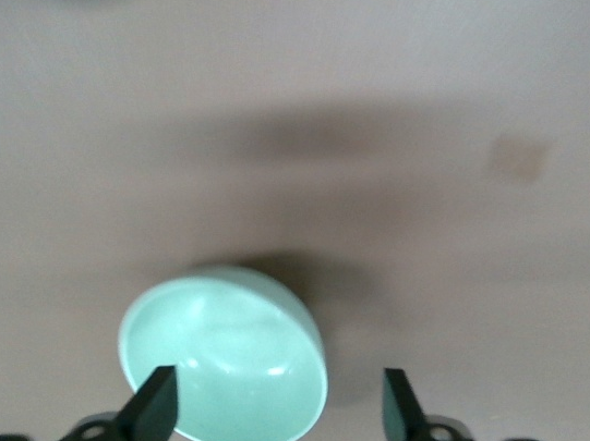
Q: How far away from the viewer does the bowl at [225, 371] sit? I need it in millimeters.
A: 296mm
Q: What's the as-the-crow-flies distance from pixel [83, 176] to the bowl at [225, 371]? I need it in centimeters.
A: 16.5cm
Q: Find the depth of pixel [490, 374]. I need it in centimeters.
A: 28.4cm
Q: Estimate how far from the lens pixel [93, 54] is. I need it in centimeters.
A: 25.5cm
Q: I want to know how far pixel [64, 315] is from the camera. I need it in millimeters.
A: 337mm
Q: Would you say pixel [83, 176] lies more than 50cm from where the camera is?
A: no
